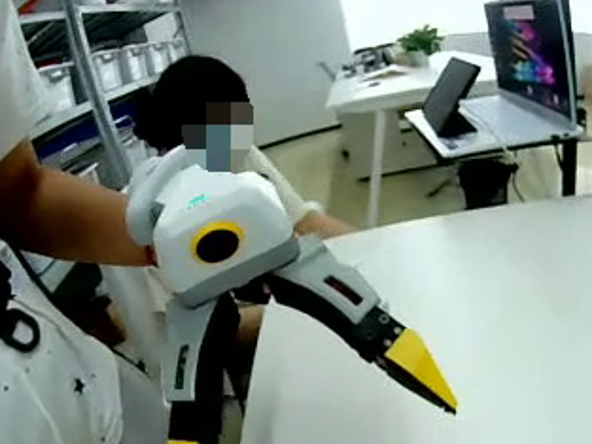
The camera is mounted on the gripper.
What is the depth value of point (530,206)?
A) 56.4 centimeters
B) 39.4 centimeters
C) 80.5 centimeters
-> A) 56.4 centimeters
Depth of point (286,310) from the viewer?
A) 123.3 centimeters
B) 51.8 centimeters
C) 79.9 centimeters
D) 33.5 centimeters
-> B) 51.8 centimeters
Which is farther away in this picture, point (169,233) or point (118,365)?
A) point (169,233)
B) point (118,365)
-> B) point (118,365)
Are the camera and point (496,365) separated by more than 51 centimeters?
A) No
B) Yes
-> A) No
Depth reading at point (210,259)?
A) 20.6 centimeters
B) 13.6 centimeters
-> A) 20.6 centimeters
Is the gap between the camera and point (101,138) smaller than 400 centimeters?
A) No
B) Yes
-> B) Yes
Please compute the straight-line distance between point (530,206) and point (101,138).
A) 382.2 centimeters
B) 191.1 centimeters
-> B) 191.1 centimeters
